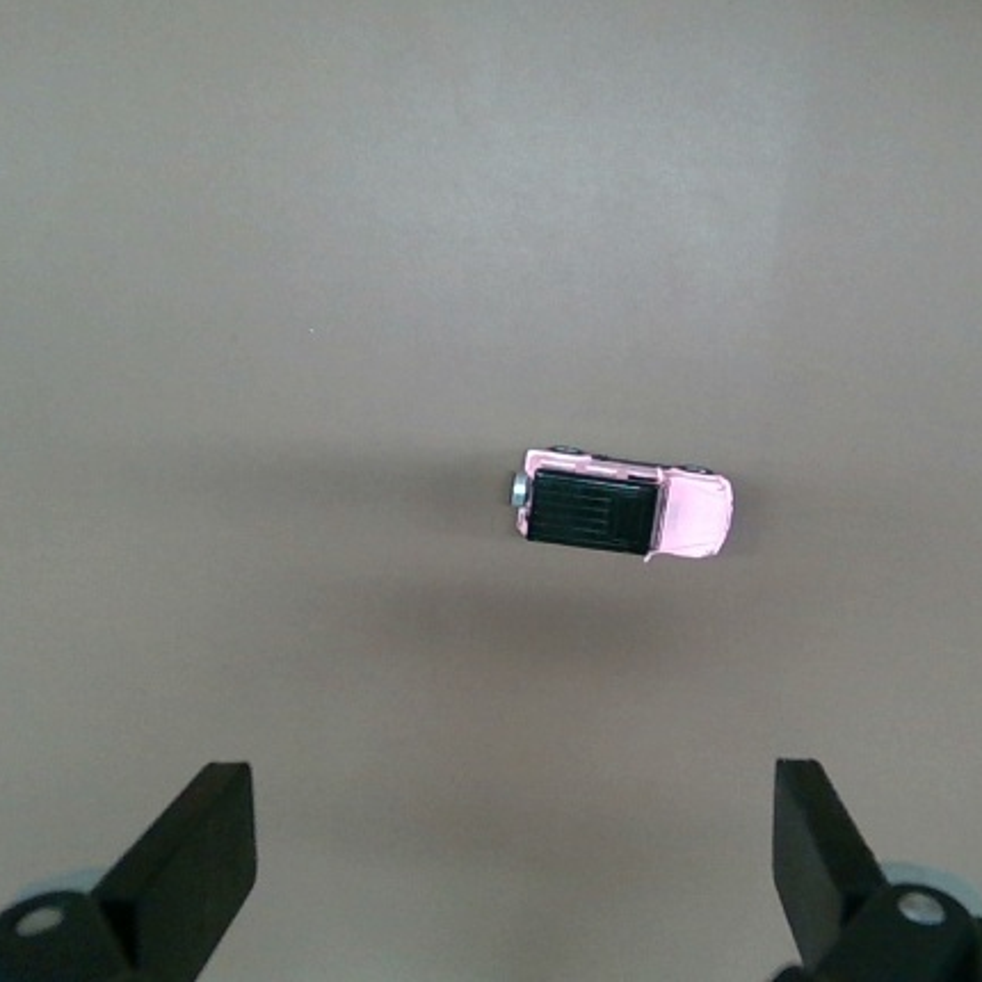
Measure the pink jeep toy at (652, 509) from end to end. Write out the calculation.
Actual span ≈ 12.7 cm
Edges: (512, 488), (729, 521)
Apparent span = √((729 − 512)² + (521 − 488)²) = 219 px
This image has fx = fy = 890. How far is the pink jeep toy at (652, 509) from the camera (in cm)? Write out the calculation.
Distance from the camera = focal length × actual span ÷ apparent span = 890 × 12.7 ÷ 219 = 51.6 cm
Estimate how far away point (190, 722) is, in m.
0.556
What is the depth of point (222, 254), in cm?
51.4
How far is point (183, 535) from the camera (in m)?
0.539
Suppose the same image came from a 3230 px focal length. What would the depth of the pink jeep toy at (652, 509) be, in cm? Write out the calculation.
Distance from the camera = focal length × actual span ÷ apparent span = 3230 × 12.7 ÷ 219 = 187.3 cm
